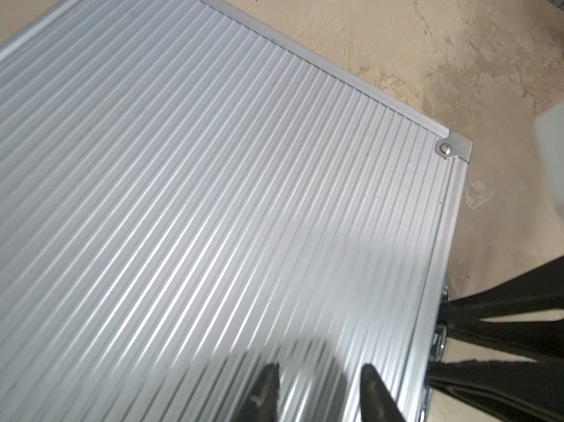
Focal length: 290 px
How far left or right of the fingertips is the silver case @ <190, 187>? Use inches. left by 2.0 inches
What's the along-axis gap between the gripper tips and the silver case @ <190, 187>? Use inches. 1.7 inches
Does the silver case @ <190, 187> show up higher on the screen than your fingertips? yes
